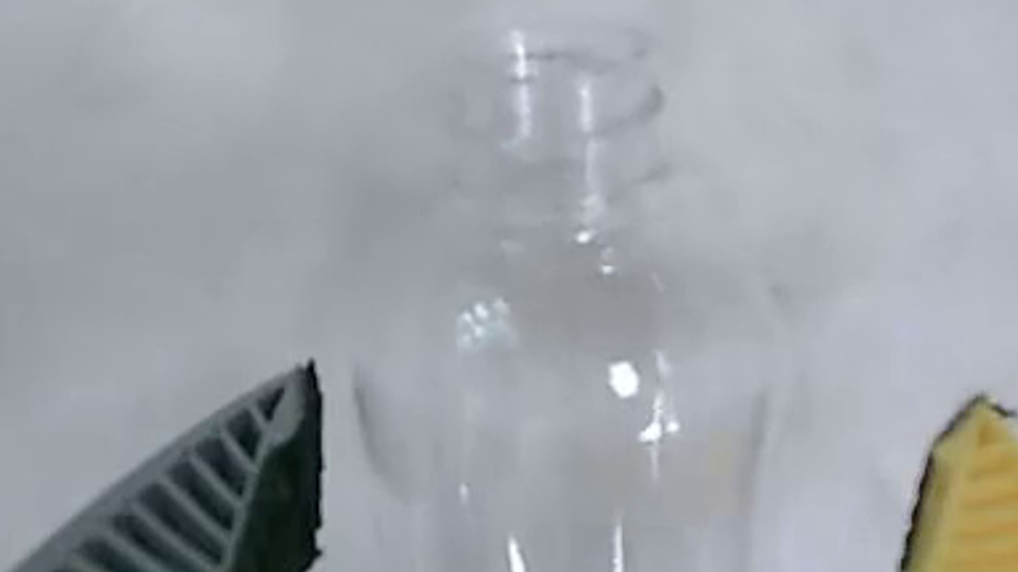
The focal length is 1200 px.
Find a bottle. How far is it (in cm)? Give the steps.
Pixel: (567, 384)
Edges: (365, 441), (766, 441)
Span in pixels = 766 - 365 = 401 px
True span: about 4.9 cm
Depth = focal length * true span / span in pixels = 1200 * 4.9 / 401 = 14.7 cm
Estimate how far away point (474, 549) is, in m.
0.14
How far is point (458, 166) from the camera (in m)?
0.13
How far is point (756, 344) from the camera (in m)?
0.14
